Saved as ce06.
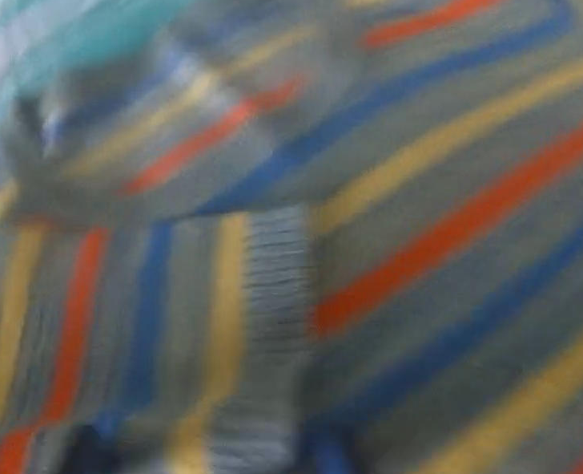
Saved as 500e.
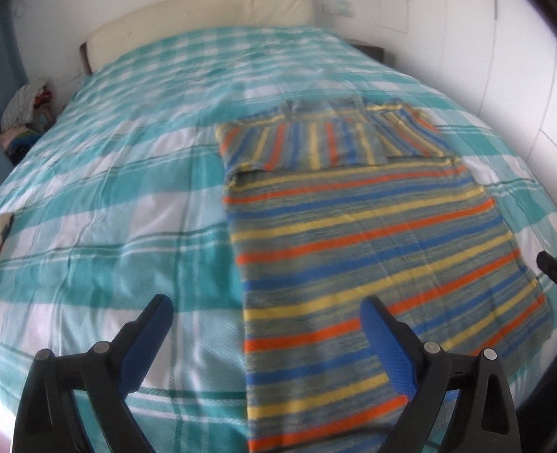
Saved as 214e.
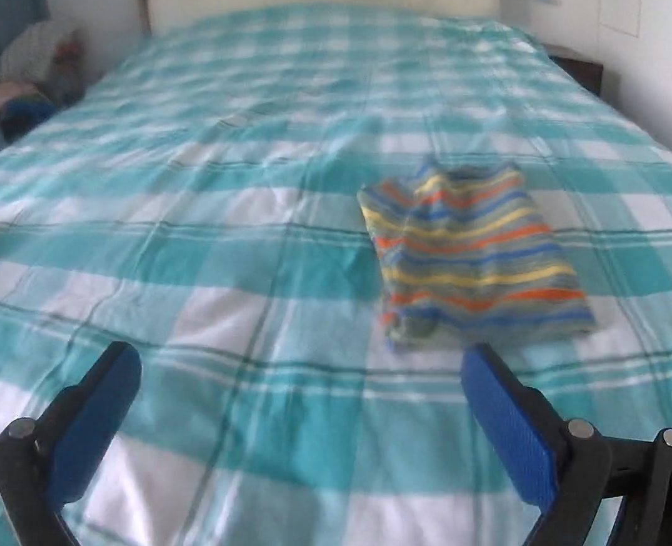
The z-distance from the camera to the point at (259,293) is 34.5cm.
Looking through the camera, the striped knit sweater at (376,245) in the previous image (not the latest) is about 21.3cm away.
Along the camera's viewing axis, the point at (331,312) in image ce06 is 12.4cm out.
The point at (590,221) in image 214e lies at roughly 37.2cm from the camera.
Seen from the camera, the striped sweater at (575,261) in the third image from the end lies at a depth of 12.0cm.
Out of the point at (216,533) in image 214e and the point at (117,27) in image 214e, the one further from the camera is the point at (117,27) in image 214e.
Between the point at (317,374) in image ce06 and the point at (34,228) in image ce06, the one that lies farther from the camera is the point at (34,228) in image ce06.
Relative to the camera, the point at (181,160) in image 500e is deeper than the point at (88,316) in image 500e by 15.7cm.
